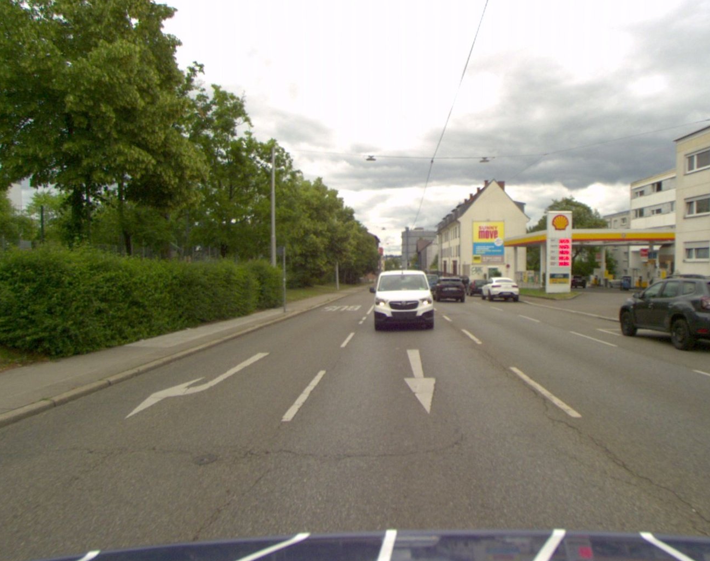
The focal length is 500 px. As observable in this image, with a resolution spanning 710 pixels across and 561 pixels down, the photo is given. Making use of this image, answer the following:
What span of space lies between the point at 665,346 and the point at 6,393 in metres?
13.6

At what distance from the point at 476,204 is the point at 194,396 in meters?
73.6

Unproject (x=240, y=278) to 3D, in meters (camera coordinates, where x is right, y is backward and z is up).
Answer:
(-4.21, -19.08, 0.09)

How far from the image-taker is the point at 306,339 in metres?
14.0

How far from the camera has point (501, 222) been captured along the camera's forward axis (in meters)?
76.2

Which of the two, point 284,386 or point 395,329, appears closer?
point 284,386

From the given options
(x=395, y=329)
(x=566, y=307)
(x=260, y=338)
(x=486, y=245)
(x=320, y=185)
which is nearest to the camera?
(x=260, y=338)

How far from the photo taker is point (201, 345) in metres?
12.5

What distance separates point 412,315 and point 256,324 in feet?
18.4

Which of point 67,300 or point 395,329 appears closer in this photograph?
point 67,300

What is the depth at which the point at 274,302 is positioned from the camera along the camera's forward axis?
24.6m

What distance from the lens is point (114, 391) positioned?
7991 millimetres

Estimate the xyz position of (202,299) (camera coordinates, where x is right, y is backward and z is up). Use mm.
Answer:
(-4619, -15719, -607)

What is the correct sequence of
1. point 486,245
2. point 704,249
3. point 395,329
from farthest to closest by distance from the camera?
point 486,245, point 704,249, point 395,329

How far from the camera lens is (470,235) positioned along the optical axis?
76867mm

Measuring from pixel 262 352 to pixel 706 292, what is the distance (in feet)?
32.1

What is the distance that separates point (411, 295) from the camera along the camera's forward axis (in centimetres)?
1565

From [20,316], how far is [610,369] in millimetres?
10714

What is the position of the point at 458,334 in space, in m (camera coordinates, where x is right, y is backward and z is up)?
(3.03, -14.08, -1.56)

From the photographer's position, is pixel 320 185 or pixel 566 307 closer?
pixel 566 307

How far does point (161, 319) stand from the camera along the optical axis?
1354 centimetres

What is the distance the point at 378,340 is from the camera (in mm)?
13223

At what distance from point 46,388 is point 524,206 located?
3016 inches
